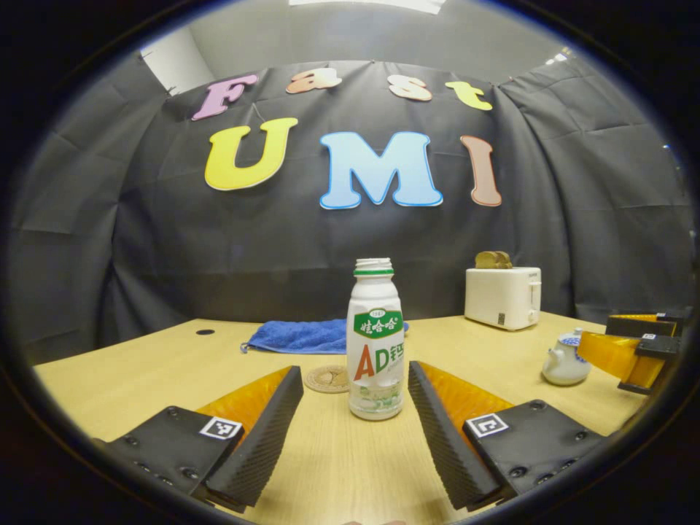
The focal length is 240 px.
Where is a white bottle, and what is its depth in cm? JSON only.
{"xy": [374, 312], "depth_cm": 21.4}
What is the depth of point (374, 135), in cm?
65.8
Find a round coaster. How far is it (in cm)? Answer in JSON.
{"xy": [325, 380], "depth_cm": 33.3}
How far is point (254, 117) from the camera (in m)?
0.631
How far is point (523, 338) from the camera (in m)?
0.422
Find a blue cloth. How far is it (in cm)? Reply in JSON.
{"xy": [283, 336], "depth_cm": 46.9}
